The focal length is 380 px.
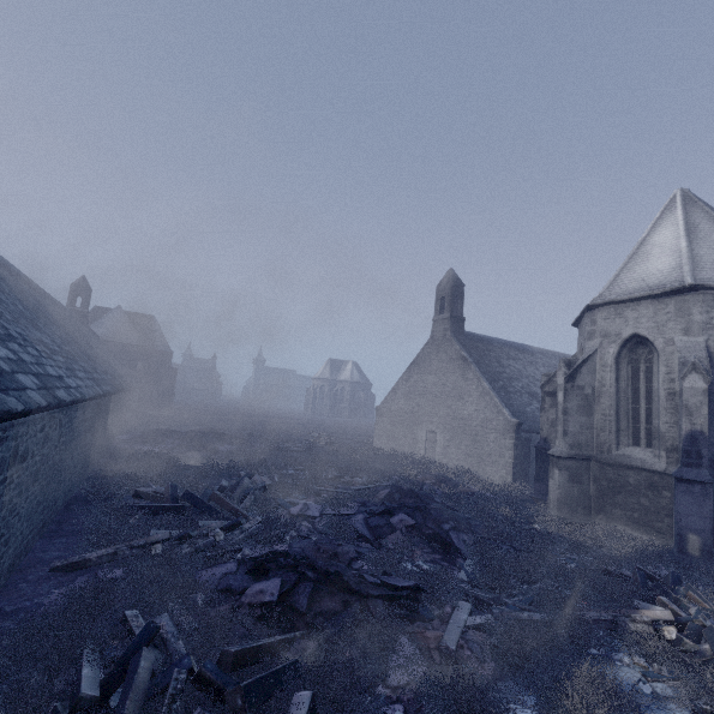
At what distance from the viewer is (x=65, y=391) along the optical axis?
773 centimetres

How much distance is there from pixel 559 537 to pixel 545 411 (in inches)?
273

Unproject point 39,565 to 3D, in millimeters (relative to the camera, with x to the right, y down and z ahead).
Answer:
(-5578, 3675, 6642)

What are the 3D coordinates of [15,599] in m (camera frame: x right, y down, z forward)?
(-5.06, 3.60, 5.60)

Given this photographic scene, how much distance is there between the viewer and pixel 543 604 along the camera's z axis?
659cm

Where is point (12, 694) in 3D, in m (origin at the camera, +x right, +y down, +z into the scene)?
(-3.19, 3.13, 3.50)

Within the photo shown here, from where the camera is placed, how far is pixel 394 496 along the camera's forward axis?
12456mm

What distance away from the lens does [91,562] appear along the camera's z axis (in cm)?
657

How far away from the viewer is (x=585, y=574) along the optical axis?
773 centimetres

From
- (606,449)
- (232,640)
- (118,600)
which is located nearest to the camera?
(232,640)

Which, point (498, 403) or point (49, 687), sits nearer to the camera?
point (49, 687)

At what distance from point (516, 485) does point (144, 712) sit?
16.9m

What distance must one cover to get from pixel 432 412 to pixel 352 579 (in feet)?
66.5

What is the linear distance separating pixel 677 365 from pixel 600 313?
9.12 feet

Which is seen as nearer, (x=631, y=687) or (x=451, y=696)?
(x=451, y=696)

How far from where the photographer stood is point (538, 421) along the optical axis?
21052 mm

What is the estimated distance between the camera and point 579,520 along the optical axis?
1249cm

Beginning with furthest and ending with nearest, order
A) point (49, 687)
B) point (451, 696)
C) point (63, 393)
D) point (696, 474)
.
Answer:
point (696, 474) → point (63, 393) → point (451, 696) → point (49, 687)

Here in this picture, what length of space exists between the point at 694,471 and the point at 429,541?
6.95 meters

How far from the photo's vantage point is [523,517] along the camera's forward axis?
13.4 metres

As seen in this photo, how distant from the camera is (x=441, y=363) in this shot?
25.5m

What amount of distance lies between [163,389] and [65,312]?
22385 millimetres

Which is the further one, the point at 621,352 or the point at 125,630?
the point at 621,352
